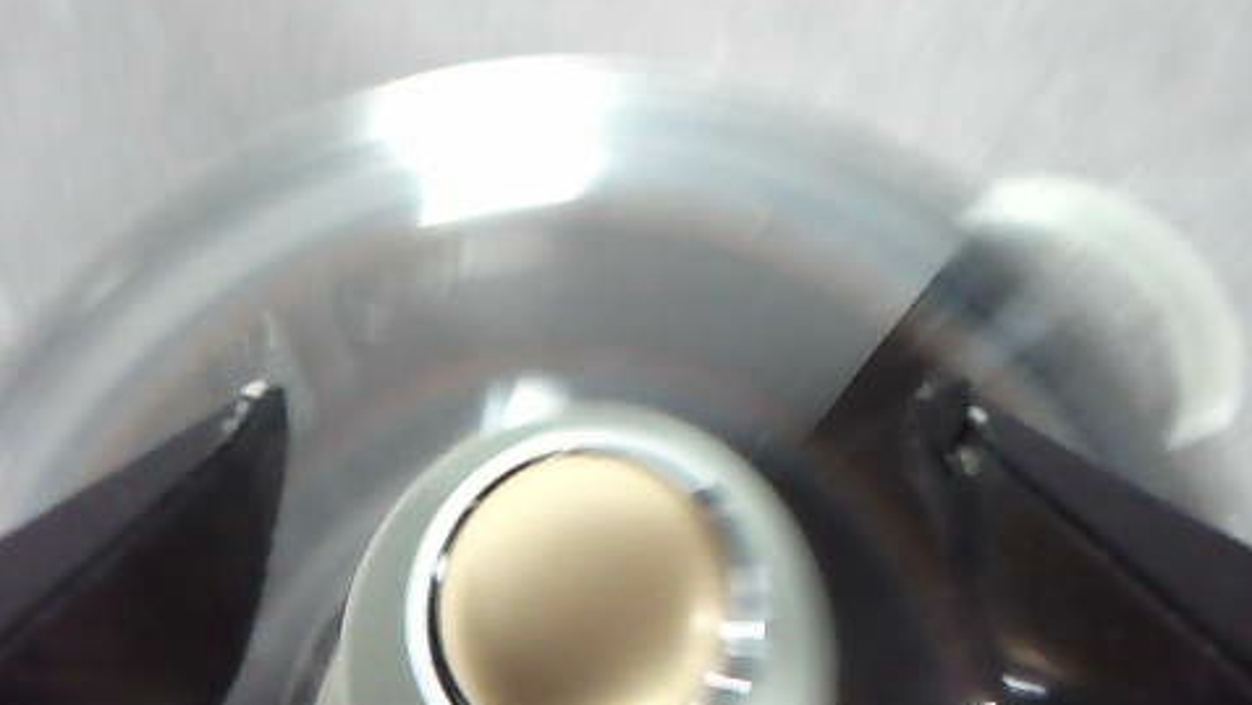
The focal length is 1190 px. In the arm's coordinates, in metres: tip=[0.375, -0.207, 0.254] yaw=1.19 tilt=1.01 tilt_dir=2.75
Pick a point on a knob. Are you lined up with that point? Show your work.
Knob: pixel (585, 601)
Spot straight below the gripper: (600, 554)
Error right in the picture: about -0.002 m
Error up in the picture: about -0.006 m
Picture right, in the arm's axes = (cos(yaw), sin(yaw)) = (cos(1.19), sin(1.19)) = (0.372, 0.928)
Picture up, in the arm's axes = (-sin(yaw), cos(yaw)) = (-0.928, 0.372)
Move = error right * picture right + error up * picture up = -0.002 * (0.372, 0.928) + (-0.006) * (-0.928, 0.372) = (0.005, -0.004) m
New position = tip + move = (0.375, -0.207) + (0.005, -0.004) = (0.380, -0.211) m
Distance to move = sqrt(0.005^2 + (-0.004)^2) = 0.006 m
Lined up (within 0.02 m)? 0.006 < 0.02, so yes
